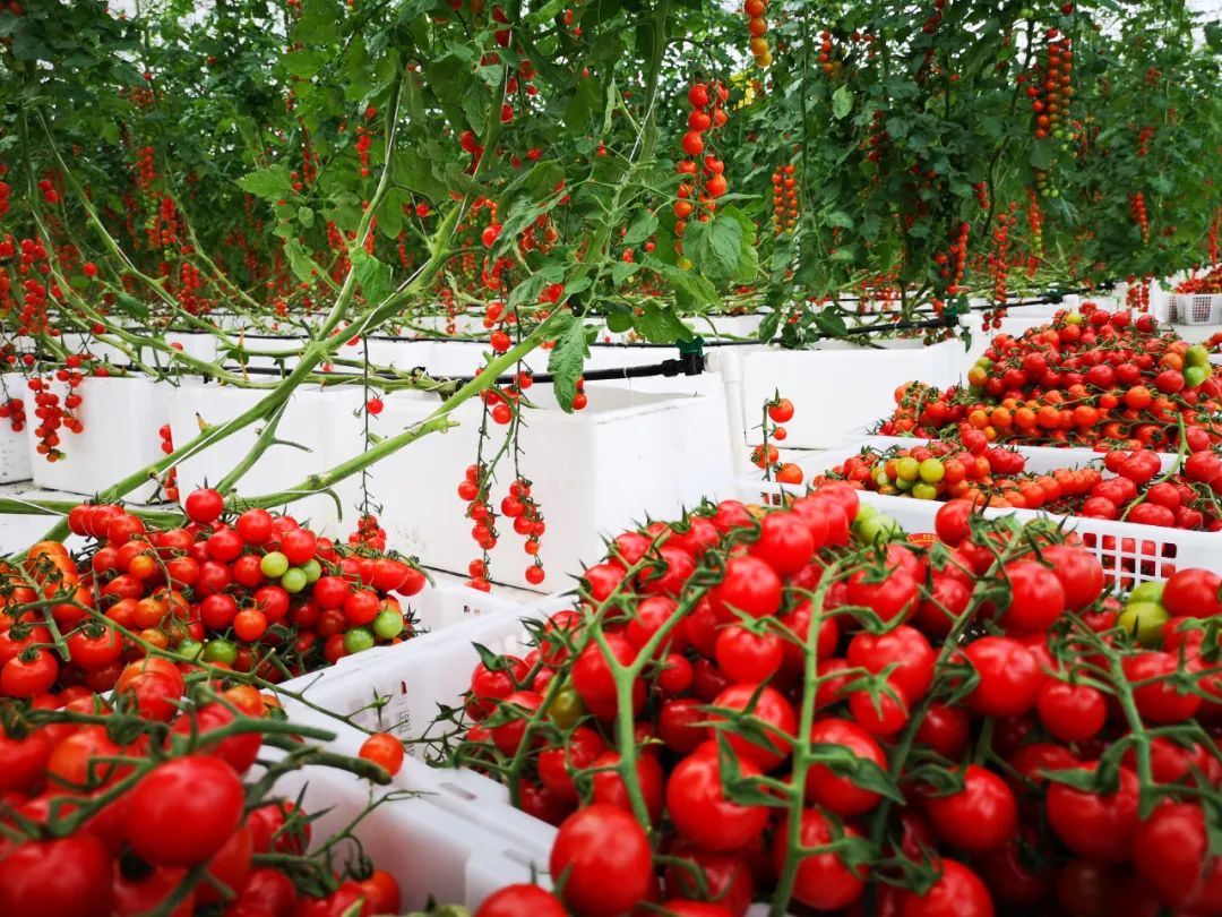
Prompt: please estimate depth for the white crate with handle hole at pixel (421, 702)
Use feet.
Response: 4.0ft

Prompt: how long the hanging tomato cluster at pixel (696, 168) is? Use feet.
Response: 0.8ft

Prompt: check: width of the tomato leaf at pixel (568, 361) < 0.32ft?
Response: yes

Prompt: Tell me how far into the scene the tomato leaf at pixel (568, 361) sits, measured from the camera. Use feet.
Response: 5.5ft

